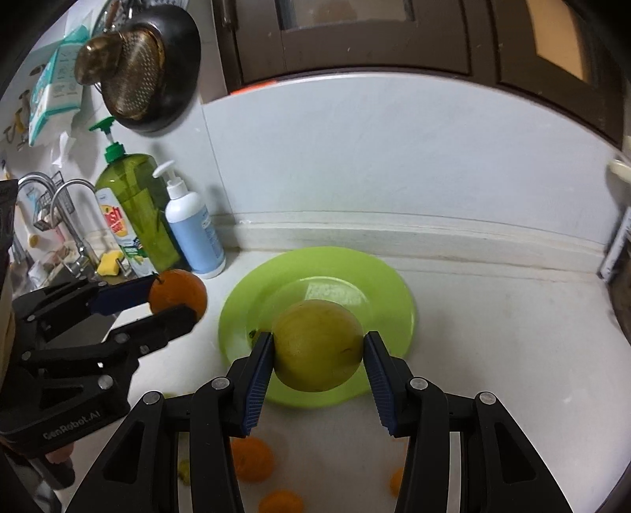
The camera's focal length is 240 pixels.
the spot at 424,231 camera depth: 0.308 metres
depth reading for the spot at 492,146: 0.212 metres
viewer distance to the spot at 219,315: 0.298 metres
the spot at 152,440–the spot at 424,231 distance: 0.343 metres
